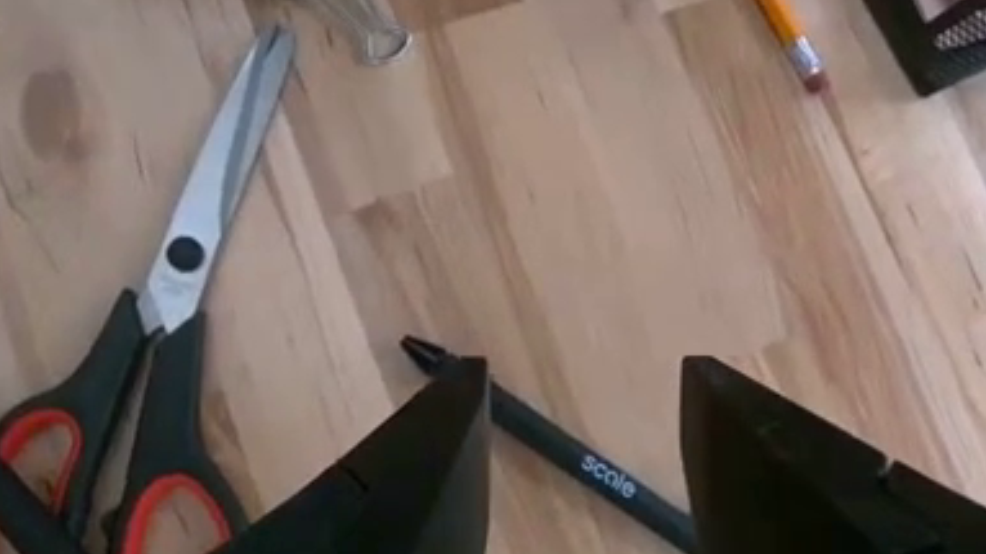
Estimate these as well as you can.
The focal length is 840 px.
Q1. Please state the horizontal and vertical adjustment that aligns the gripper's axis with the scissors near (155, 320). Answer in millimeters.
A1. Left by 116 mm, down by 50 mm

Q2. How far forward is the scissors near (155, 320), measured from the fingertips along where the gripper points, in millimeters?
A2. Approximately 122 mm

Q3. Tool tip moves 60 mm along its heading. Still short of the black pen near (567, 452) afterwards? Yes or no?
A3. Yes

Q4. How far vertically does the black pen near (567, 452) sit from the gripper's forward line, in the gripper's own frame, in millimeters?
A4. Down by 90 mm

